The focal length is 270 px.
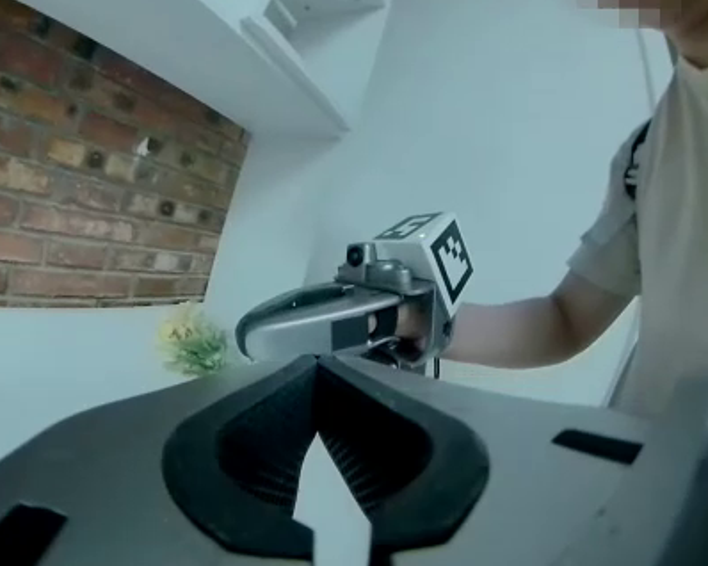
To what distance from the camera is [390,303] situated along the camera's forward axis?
184 mm

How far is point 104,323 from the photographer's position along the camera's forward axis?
1.176ft

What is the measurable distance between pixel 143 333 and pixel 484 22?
1127 millimetres

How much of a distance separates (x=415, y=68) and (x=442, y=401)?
0.706 meters

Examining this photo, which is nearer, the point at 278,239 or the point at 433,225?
the point at 433,225

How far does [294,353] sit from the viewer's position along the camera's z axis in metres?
0.157

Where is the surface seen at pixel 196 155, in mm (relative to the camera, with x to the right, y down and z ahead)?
(-341, -271, 475)

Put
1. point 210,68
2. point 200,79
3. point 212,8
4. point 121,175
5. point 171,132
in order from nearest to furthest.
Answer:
point 212,8
point 210,68
point 200,79
point 121,175
point 171,132

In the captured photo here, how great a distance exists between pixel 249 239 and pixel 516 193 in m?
0.580

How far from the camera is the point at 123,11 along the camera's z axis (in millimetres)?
129

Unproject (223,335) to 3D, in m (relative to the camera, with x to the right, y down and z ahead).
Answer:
(-0.279, 0.123, 0.546)

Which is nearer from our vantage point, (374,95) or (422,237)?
(422,237)

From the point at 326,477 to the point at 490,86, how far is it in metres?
0.834

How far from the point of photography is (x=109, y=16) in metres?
0.132

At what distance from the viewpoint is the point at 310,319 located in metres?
0.157

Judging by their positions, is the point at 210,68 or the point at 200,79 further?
the point at 200,79

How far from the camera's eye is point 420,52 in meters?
0.525

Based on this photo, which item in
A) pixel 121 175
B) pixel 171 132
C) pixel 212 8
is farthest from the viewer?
pixel 171 132

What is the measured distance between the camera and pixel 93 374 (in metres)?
0.330

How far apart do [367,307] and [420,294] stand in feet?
0.138

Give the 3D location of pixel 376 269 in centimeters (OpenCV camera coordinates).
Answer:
(1.7, -1.0, 21.2)

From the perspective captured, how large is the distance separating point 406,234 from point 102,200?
1.674 ft

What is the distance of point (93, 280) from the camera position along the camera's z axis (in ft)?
1.218
